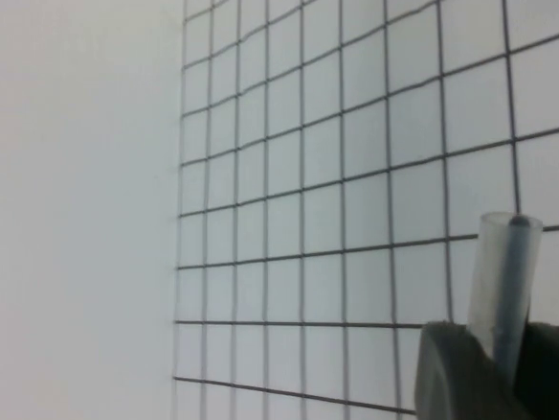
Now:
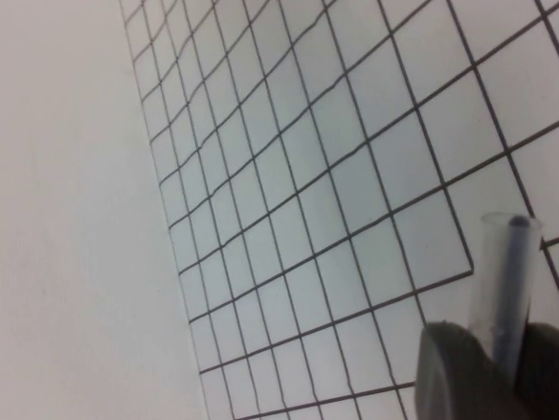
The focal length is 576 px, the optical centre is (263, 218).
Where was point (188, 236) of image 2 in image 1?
[200, 181]
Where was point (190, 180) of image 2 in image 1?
[218, 125]
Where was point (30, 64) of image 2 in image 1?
out of view
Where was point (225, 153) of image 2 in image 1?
[269, 111]
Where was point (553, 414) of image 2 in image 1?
on the gripper
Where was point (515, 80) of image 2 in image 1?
out of view
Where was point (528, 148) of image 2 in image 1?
out of view
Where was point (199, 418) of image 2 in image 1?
[166, 370]
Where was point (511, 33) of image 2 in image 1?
out of view
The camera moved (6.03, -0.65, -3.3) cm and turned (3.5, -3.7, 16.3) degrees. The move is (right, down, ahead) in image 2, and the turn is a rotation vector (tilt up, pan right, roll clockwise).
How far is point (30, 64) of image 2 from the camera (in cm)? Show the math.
In image 1: out of view, so can't triangulate
Depth ≈ 63.8 cm
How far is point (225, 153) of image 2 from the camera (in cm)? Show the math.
In image 1: (269, 111)
Lens distortion: small
Without the rotation = (269, 111) rotated by (-3.5, 3.7, -16.3) degrees = (280, 144)
Disparity in x = 280 - 225 = 55 px
Pixels from centre = 280 - 263 = 17 px
Depth = (focal length × move right - pixels from centre × move ahead) / disparity = (576 × 6.03 - 17 × (-3.3)) / 55 = (3473.28 - (-56.1)) / 55 = 3529.38 / 55 = 64.2 cm
